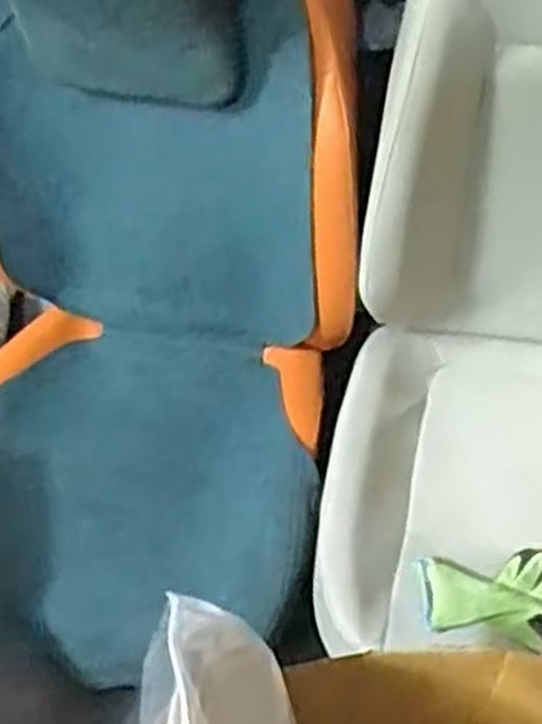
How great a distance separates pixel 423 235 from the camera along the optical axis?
112.7 cm

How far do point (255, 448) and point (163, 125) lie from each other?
0.470 meters

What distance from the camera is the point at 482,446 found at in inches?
49.09

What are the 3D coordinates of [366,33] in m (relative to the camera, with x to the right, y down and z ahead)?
(0.116, -0.400, 1.139)

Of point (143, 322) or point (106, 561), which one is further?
point (143, 322)

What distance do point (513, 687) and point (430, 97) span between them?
58.2 cm

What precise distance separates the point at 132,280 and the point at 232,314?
0.150 metres

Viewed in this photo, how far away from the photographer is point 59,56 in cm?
108.4

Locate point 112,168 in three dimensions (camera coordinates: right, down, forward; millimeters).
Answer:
(-203, -251, 1232)

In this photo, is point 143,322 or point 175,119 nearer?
point 175,119

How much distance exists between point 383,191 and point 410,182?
33 mm

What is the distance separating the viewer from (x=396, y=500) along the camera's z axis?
109.5 cm

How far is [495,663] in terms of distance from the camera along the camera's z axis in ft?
2.494

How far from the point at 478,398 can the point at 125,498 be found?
47.7cm

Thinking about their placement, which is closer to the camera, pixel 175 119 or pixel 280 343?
pixel 175 119

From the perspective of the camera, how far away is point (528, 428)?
1228 mm

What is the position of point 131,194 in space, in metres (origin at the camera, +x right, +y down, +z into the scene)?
(-0.184, -0.222, 1.261)

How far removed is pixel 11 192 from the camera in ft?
4.283

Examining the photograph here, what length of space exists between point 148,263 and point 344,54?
402 mm

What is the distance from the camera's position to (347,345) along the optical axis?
124.8 cm

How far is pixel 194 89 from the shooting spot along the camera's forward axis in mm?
1096
